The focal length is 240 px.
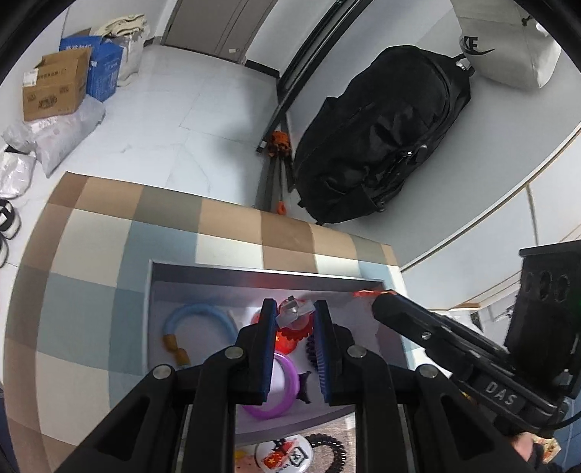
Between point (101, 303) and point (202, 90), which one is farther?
point (202, 90)

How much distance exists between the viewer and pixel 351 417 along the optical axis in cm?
16.4

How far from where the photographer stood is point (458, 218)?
13.31 inches

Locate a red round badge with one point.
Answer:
(290, 335)

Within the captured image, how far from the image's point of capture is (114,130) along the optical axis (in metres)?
0.701

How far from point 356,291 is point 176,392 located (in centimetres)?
17.1

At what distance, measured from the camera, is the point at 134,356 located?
11.9 centimetres

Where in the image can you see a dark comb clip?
(312, 349)

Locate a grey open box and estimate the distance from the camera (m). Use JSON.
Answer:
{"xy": [256, 275], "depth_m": 0.141}

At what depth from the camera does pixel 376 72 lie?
36.5 centimetres

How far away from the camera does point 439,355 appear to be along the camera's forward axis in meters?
0.094

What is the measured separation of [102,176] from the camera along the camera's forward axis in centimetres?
58.8

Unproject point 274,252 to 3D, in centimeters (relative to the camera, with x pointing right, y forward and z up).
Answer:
(-1.6, 23.4, -1.6)

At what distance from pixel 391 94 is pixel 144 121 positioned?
3.230 ft

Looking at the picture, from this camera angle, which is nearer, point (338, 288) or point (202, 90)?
point (338, 288)

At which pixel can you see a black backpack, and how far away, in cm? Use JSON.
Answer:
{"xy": [381, 141], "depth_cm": 36.3}

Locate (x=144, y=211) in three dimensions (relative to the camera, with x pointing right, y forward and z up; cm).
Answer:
(-13.1, 18.3, 2.4)

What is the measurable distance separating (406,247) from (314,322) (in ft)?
1.308

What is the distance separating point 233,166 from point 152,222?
31.44 inches

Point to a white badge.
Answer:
(282,457)

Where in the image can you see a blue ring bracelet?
[196, 321]

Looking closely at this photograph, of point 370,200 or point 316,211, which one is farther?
point 316,211

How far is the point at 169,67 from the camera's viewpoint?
1176mm
